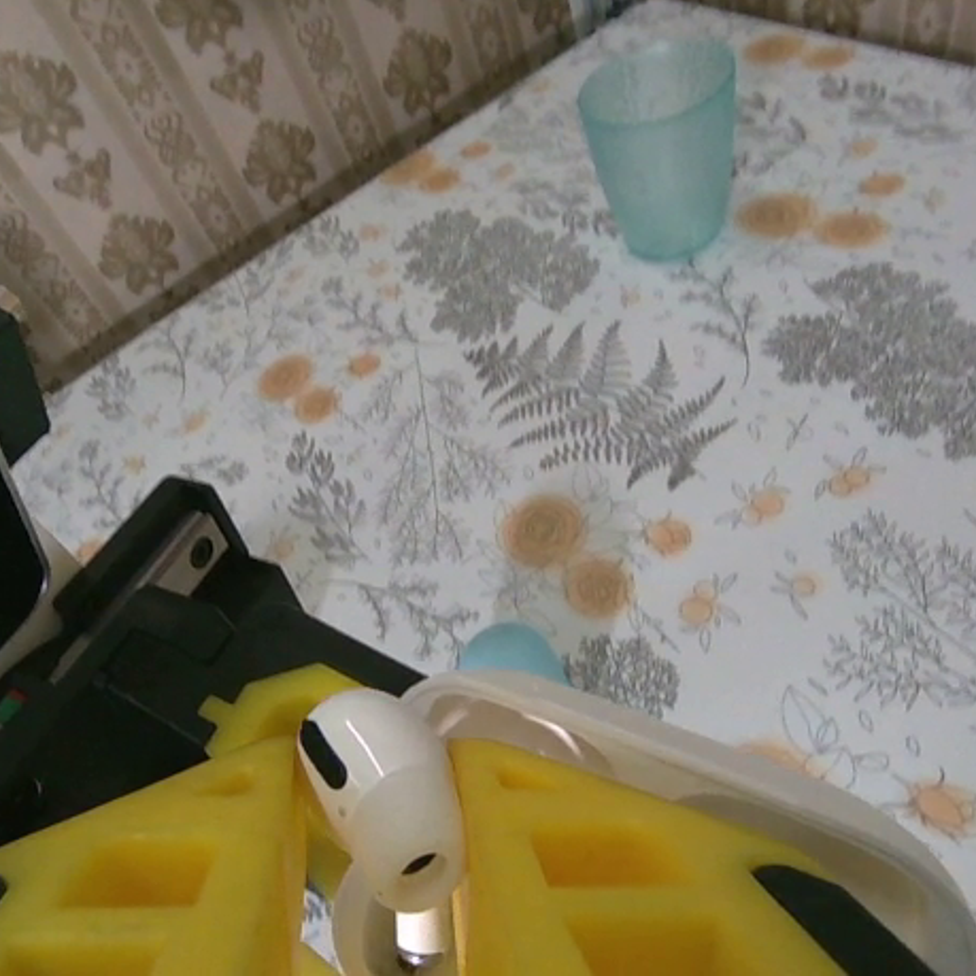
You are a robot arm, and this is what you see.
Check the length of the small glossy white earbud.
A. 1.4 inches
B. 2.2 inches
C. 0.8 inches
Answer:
C
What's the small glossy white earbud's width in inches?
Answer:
0.5 inches
